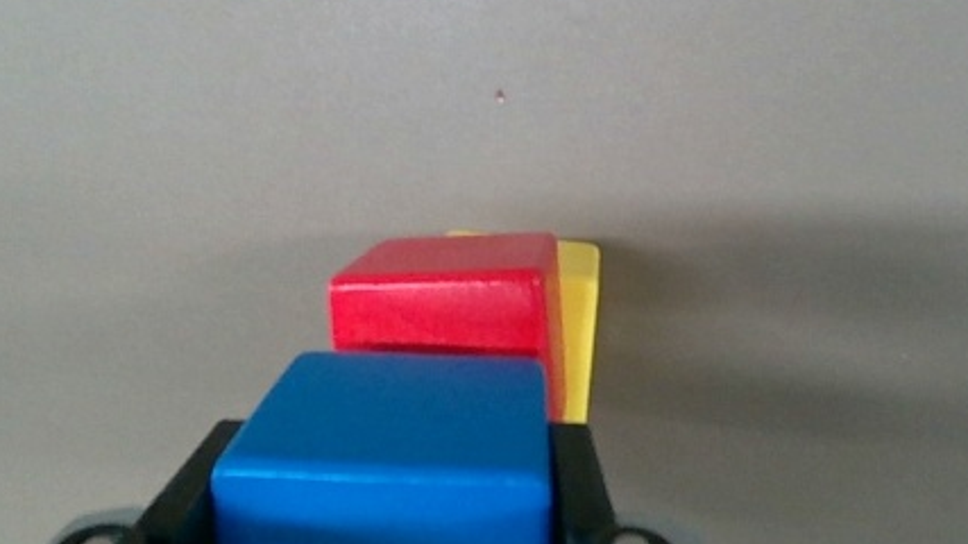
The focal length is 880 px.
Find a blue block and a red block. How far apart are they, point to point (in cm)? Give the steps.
Blue block: at (379, 493), depth: about 12.3 cm
Red block: at (474, 293), depth: about 18.1 cm
Difference across the image: about 2.4 cm
Depth difference = 18.1 - 12.3 = 5.8 cm
Straight-line distance = sqrt(difference across the image^2 + depth difference^2) = sqrt(2.4^2 + 5.8^2) = 6.3 cm
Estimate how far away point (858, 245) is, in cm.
27.0
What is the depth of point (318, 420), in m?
0.140
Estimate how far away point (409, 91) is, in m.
0.289
